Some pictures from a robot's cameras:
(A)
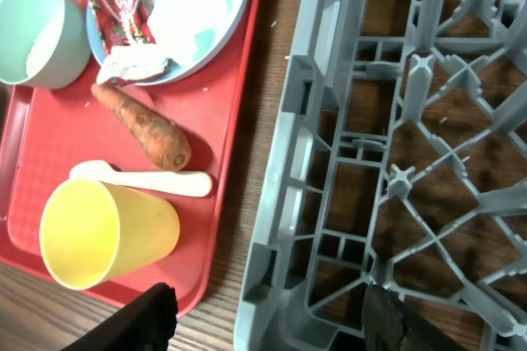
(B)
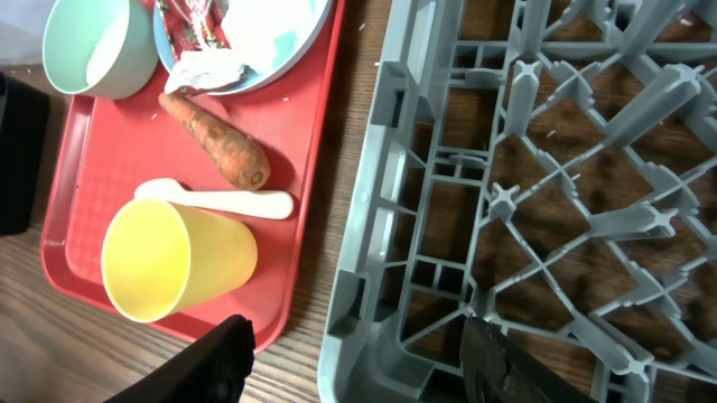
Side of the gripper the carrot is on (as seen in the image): left
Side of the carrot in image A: left.
